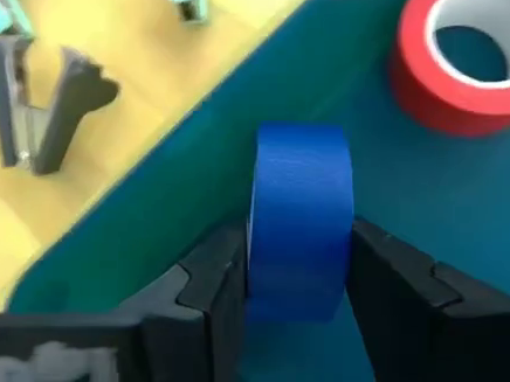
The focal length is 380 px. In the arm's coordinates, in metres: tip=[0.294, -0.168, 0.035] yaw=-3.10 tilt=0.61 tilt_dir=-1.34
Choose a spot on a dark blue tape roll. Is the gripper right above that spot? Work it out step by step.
Dark blue tape roll: pixel (301, 200)
Spot straight below the gripper: (302, 235)
Error right in the picture: about 0.000 m
Error up in the picture: about 0.008 m
Picture right, in the arm's axes = (cos(yaw), sin(yaw)) = (cos(-3.10), sin(-3.10)) = (-0.999, -0.042)
Picture up, in the arm's axes = (-sin(yaw), cos(yaw)) = (0.042, -0.999)
Move = error right * picture right + error up * picture up = 0.000 * (-0.999, -0.042) + 0.008 * (0.042, -0.999) = (0.000, -0.008) m
Target = tip + move = (0.294, -0.168) + (0.000, -0.008) = (0.294, -0.176) m
Length of the move = sqrt(0.000^2 + (-0.008)^2) = 0.008 m
Lined up (within 0.02 m)? 0.008 < 0.02, so yes
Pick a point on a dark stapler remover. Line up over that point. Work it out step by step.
Dark stapler remover: pixel (64, 115)
Spot straight below the gripper: (302, 235)
Error right in the picture: about -0.093 m
Error up in the picture: about 0.049 m
Picture right, in the arm's axes = (cos(yaw), sin(yaw)) = (cos(-3.10), sin(-3.10)) = (-0.999, -0.042)
Picture up, in the arm's axes = (-sin(yaw), cos(yaw)) = (0.042, -0.999)
Move = error right * picture right + error up * picture up = -0.093 * (-0.999, -0.042) + 0.049 * (0.042, -0.999) = (0.095, -0.045) m
Target = tip + move = (0.294, -0.168) + (0.095, -0.045) = (0.389, -0.213) m
Length of the move = sqrt(0.095^2 + (-0.045)^2) = 0.105 m
Lined up to begin with (within 0.02 m)? 0.105 >= 0.02, so no
